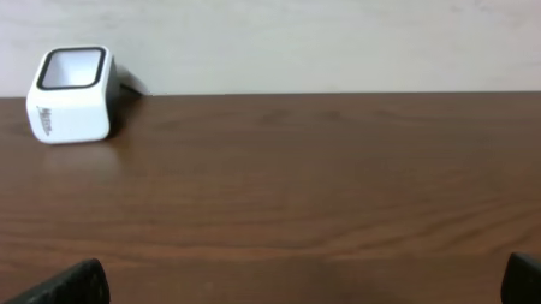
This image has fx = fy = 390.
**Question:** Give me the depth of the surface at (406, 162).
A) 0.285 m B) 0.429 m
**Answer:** B) 0.429 m

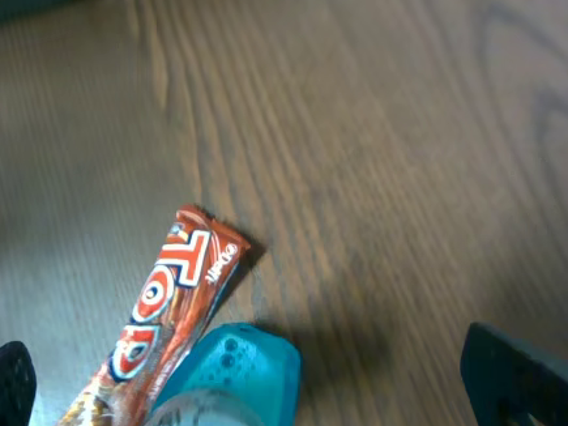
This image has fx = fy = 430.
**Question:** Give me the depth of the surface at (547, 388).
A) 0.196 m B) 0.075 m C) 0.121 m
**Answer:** B) 0.075 m

